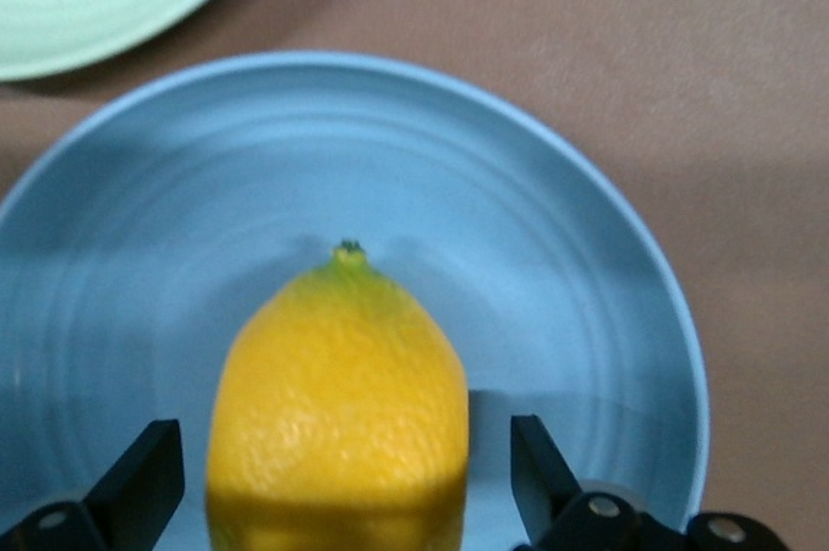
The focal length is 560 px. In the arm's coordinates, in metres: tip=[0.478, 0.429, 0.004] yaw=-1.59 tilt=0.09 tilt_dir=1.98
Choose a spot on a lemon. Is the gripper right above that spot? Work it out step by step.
Lemon: pixel (338, 450)
Going straight down, the gripper lands at: (348, 424)
Offset right in the picture: about 0.006 m
Offset up in the picture: about 0.022 m (as if seen from straight overhead; perspective puts the point's pixel below the landing spot)
Picture right, in the arm's axes = (cos(yaw), sin(yaw)) = (cos(-1.59), sin(-1.59)) = (-0.019, -1.000)
Picture up, in the arm's axes = (-sin(yaw), cos(yaw)) = (1.000, -0.019)
Move = offset right * picture right + offset up * picture up = 0.006 * (-0.019, -1.000) + 0.022 * (1.000, -0.019) = (0.022, -0.006) m
Target = tip + move = (0.478, 0.429) + (0.022, -0.006) = (0.500, 0.423) m
Distance to move = sqrt(0.022^2 + (-0.006)^2) = 0.023 m
Lined up (within 0.02 m)? 0.023 >= 0.02, so no
